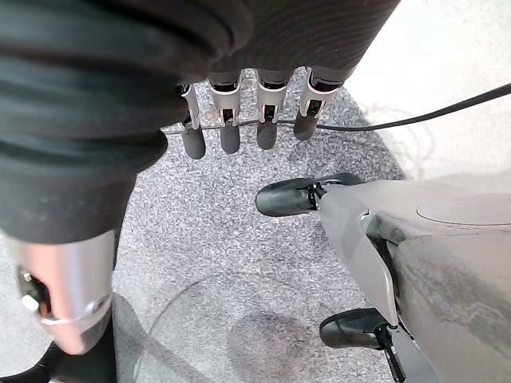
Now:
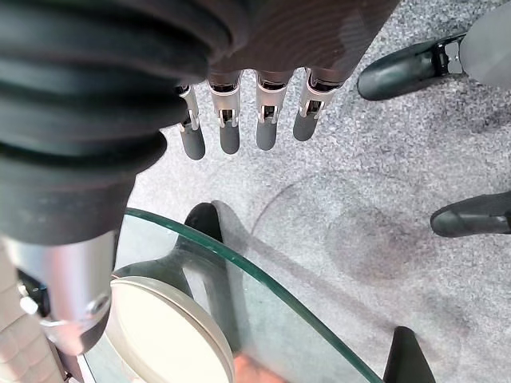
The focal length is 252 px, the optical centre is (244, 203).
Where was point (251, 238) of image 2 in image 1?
[149, 339]
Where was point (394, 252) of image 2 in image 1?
[291, 360]
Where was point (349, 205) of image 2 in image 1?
[250, 308]
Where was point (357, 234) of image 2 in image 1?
[258, 339]
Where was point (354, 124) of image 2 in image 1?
[255, 232]
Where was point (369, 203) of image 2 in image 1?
[268, 308]
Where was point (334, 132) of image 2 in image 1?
[238, 237]
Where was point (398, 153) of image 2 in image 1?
[290, 263]
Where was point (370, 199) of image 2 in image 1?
[268, 304]
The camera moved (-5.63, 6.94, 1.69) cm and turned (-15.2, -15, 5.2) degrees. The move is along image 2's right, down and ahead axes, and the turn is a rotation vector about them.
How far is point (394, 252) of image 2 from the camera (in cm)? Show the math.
Same point in image 1: (291, 360)
Lens distortion: small
With the camera's turn undone = (291, 360) rotated by (15.2, 15, -5.2) degrees = (366, 280)
Disparity in x = 366 - 394 = -28 px
Pixels from centre = 366 - 244 = 122 px
Depth = (focal length · move right - pixels from centre · move ahead) / disparity = (252 · (-5.63) - 122 · 1.69) / (-28) = (-1418.76 - 206.18) / (-28) = -1624.94 / (-28) = 58.0 cm
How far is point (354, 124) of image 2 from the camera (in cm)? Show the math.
Same point in image 1: (255, 232)
Lens distortion: small
With the camera's turn undone = (255, 232) rotated by (15.2, 15, -5.2) degrees = (324, 160)
Disparity in y = 160 - 124 = 36 px
Pixels from centre = 160 - 203 = -43 px
Depth = (focal length · move down - pixels from centre · move ahead) / disparity = (252 · 6.94 - (-43) · 1.69) / 36 = (1748.88 - (-72.67)) / 36 = 1821.55 / 36 = 50.6 cm
